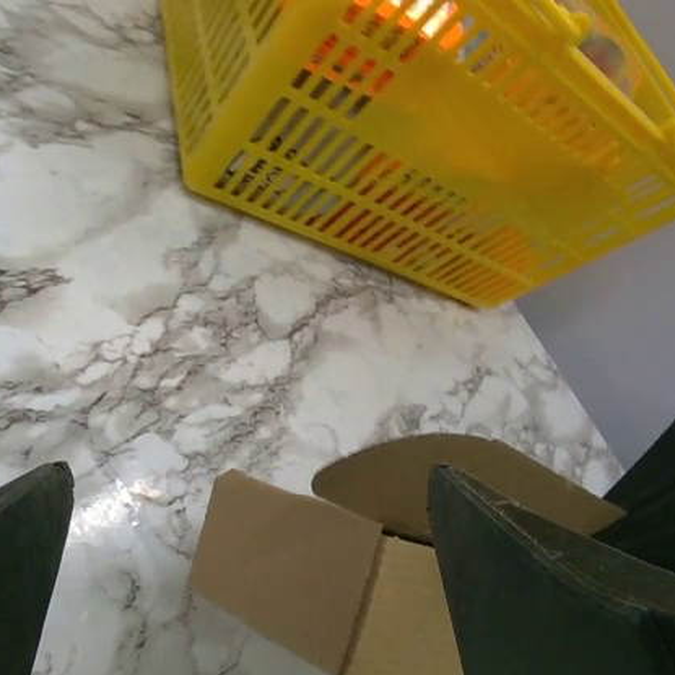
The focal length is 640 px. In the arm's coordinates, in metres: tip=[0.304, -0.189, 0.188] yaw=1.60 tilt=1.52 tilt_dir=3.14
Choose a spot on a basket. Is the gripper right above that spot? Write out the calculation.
Basket: at (444, 142)
Where the gripper would land: (17, 646)
Gap right in the picture ≈ 0.170 m
Gap up in the picture ≈ 0.332 m
Picture right, in the arm's axes = (cos(yaw), sin(yaw)) = (cos(1.60), sin(1.60)) = (-0.029, 1.000)
Picture up, in the arm's axes = (-sin(yaw), cos(yaw)) = (-1.000, -0.029)
Move = gap right × picture right + gap up × picture up = 0.170 × (-0.029, 1.000) + 0.332 × (-1.000, -0.029) = (-0.337, 0.160) m
Target = tip + move = (0.304, -0.189) + (-0.337, 0.160) = (-0.033, -0.029) m
Distance to move = √((-0.337)² + 0.160²) = 0.373 m
Lined up (within 0.02 m)? 0.373 ≥ 0.02, so no
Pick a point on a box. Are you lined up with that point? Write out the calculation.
Box: at (332, 576)
Where the gripper would land: (17, 646)
Gap right in the picture ≈ 0.065 m
Gap up in the picture ≈ 0.005 m
Picture right, in the arm's axes = (cos(yaw), sin(yaw)) = (cos(1.60), sin(1.60)) = (-0.029, 1.000)
Picture up, in the arm's axes = (-sin(yaw), cos(yaw)) = (-1.000, -0.029)
Move = gap right × picture right + gap up × picture up = 0.065 × (-0.029, 1.000) + 0.005 × (-1.000, -0.029) = (-0.007, 0.065) m
Target = tip + move = (0.304, -0.189) + (-0.007, 0.065) = (0.297, -0.124) m
Distance to move = √((-0.007)² + 0.065²) = 0.065 m
Lined up (within 0.02 m)? 0.065 ≥ 0.02, so no
